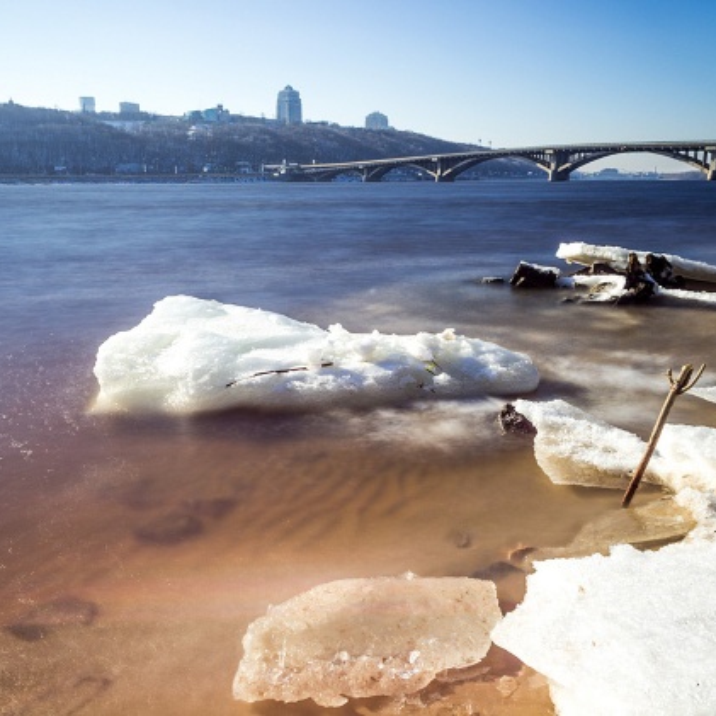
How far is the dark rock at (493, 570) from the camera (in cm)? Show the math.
Edge pixels: (470, 577), (523, 571)
Actual size ≈ 26.0 cm
Size in pixels = sqrt((523 - 470)^2 + (577 - 571)^2) = 53 px
Focal length ≈ 600 px
Distance from the camera = focal length * actual size / size in pixels = 600 * 26.0 / 53 = 294.3 cm
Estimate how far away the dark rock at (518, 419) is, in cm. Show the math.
Edge pixels: (503, 406), (534, 435)
Actual size ≈ 33.1 cm
Size in pixels = sqrt((534 - 503)^2 + (435 - 406)^2) = 42 px
Distance from the camera = focal length * actual size / size in pixels = 600 * 33.1 / 42 = 472.9 cm
